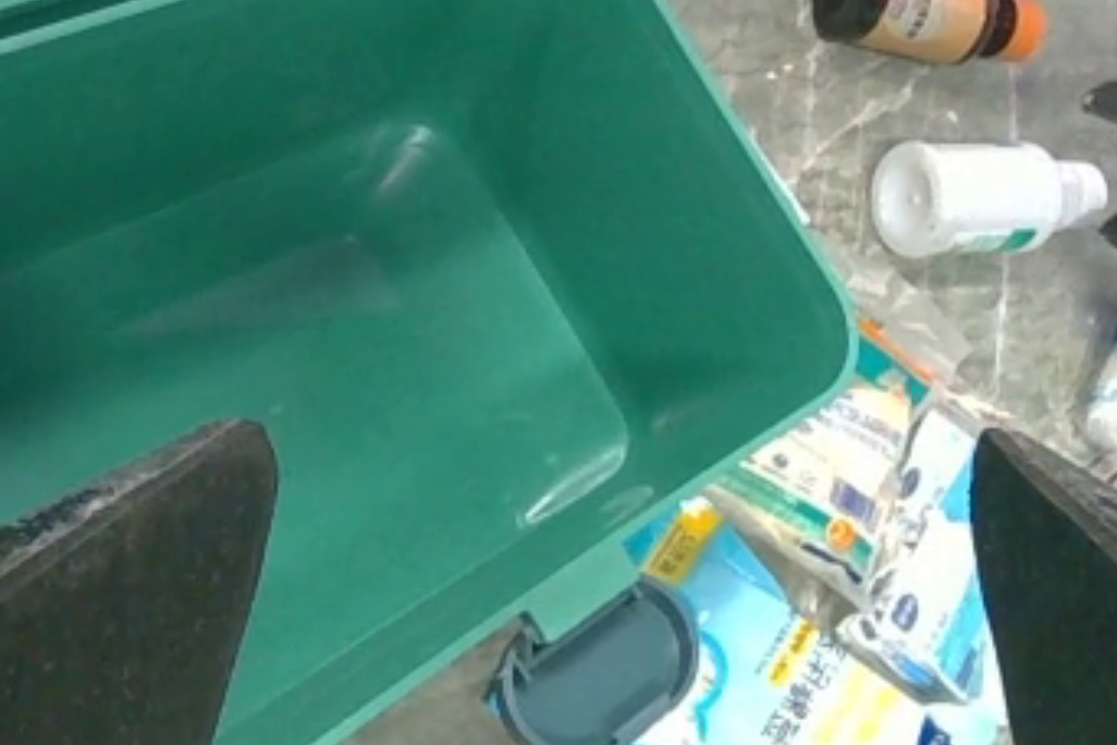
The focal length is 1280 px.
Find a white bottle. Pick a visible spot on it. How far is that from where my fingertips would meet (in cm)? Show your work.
Where the fingertips would meet: at (676, 457), depth ≈ 14.9 cm
White bottle: at (942, 197), depth ≈ 48.4 cm
Forward = object depth − fingertip depth = 48.4 − 14.9 = 33.5 cm
Right of the fingertips ≈ 10.3 cm
Down from the fingertips ≈ -5.6 cm
Straight-line distance = √(forward² + right² + down²) = √(33.5² + 10.3² + (-5.6)²) = 35.5 cm
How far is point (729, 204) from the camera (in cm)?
35.1
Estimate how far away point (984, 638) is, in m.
0.46
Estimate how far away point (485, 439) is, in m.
0.41
